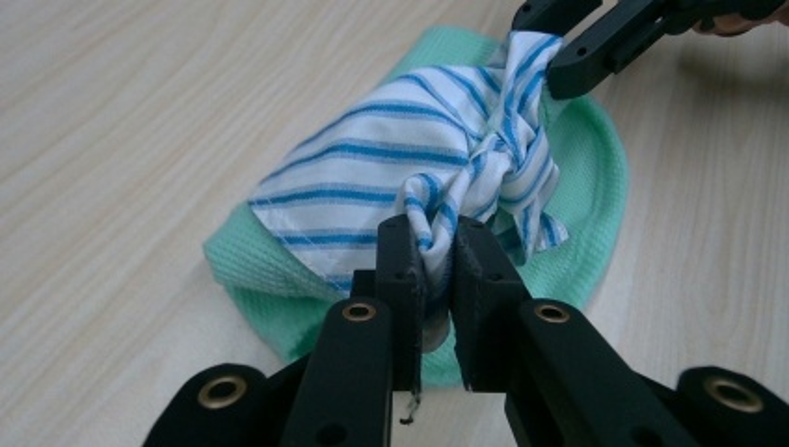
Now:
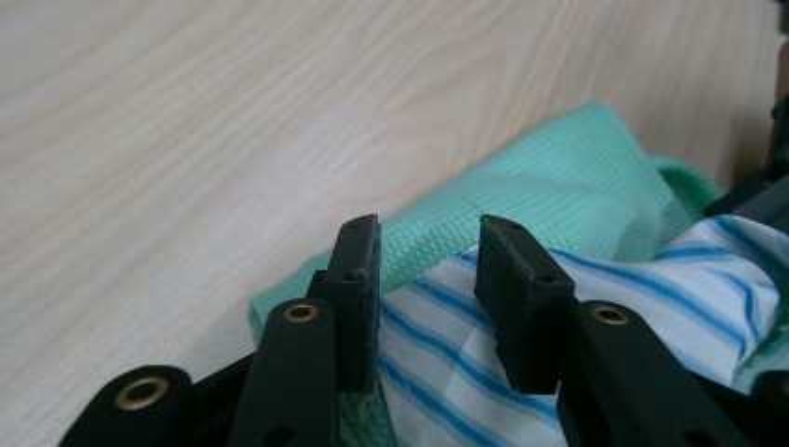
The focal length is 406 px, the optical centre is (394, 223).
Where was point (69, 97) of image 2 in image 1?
[99, 135]
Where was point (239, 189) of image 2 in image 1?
[230, 185]
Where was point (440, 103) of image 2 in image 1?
hidden
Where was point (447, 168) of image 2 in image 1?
hidden
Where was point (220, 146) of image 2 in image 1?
[214, 155]
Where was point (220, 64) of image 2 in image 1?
[209, 93]
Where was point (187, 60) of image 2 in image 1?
[183, 94]
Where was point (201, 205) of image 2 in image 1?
[203, 201]
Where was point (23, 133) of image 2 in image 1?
[69, 166]
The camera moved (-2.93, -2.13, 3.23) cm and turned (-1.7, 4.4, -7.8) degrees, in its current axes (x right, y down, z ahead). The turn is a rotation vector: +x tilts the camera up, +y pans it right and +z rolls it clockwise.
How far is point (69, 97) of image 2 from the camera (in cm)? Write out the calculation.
Match in image 1: (99, 135)
Lens distortion: small
Without the rotation = (99, 135) rotated by (1.7, -4.4, 7.8) degrees = (63, 72)
Disparity in y = 72 - 97 = -25 px
Pixels from centre = 72 - 223 = -151 px
Depth = (focal length · move down - pixels from centre · move ahead) / disparity = (406 · (-2.13) - (-151) · 3.23) / (-25) = (-864.78 - (-487.73)) / (-25) = -377.05 / (-25) = 15.1 cm
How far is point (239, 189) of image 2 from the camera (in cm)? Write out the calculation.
Match in image 1: (230, 185)
Lens distortion: small
Without the rotation = (230, 185) rotated by (1.7, -4.4, 7.8) degrees = (200, 146)
Disparity in y = 146 - 189 = -43 px
Pixels from centre = 146 - 223 = -77 px
Depth = (focal length · move down - pixels from centre · move ahead) / disparity = (406 · (-2.13) - (-77) · 3.23) / (-43) = (-864.78 - (-248.71)) / (-43) = -616.07 / (-43) = 14.3 cm
